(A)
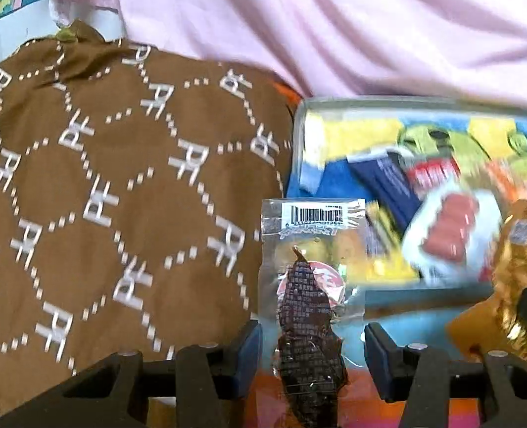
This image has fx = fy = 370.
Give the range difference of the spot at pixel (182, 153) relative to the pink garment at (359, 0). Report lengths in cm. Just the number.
-9.2
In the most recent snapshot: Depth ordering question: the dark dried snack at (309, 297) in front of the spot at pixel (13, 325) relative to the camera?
yes
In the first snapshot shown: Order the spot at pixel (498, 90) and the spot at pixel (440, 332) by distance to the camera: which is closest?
spot at pixel (440, 332)
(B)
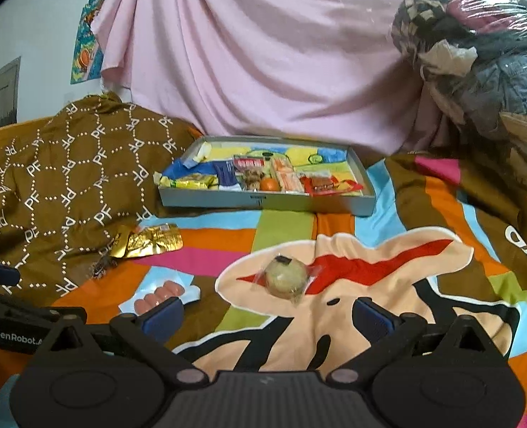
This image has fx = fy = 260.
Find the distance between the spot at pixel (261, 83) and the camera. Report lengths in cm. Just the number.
58.9
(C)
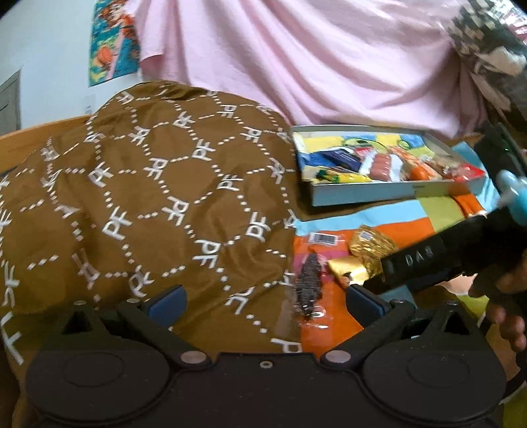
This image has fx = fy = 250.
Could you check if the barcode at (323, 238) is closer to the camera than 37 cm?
yes
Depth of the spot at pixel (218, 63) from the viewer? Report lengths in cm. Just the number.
46.4
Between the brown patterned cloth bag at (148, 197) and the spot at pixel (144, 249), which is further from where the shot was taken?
brown patterned cloth bag at (148, 197)
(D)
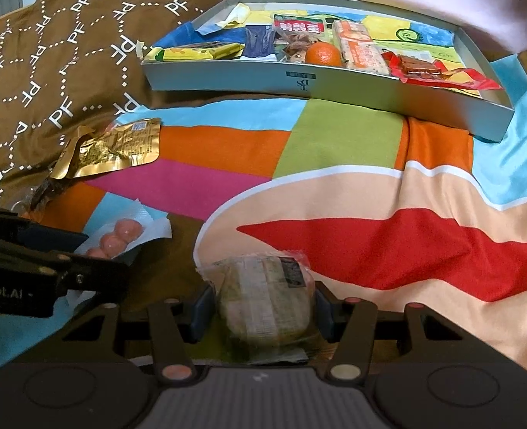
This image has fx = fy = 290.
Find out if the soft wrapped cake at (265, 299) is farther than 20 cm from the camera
no
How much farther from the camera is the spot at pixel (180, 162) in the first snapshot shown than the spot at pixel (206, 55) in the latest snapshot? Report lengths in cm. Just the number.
4.7
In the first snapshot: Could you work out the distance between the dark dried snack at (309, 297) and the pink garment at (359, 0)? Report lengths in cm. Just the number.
36.6
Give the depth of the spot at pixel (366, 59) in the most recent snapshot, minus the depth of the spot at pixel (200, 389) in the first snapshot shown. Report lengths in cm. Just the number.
12.7
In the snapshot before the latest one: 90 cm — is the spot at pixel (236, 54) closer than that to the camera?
yes
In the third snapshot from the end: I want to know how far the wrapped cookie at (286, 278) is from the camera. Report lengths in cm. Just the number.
30.4
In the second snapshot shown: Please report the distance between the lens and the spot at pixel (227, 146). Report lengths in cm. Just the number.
60.8
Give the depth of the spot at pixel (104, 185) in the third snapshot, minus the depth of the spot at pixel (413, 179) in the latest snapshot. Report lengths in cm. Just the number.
6.6
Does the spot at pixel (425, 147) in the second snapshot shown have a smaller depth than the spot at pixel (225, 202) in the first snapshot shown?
no
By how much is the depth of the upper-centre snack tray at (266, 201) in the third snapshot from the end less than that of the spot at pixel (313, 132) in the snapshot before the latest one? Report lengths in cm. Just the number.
11.1
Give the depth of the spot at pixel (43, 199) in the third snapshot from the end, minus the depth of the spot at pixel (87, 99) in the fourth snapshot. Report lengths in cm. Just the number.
9.0
